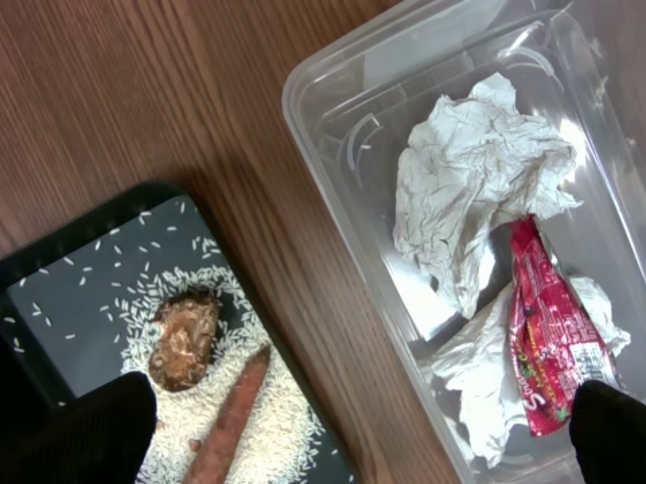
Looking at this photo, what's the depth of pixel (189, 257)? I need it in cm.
Maybe 30.5 cm.
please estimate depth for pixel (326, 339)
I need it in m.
It's roughly 0.310 m from the lens.
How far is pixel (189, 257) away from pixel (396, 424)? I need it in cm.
They're about 18.9 cm apart.
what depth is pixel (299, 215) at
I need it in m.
Close to 0.301 m.
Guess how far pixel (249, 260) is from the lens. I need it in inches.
Its depth is about 12.1 in.
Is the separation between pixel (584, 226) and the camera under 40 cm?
yes
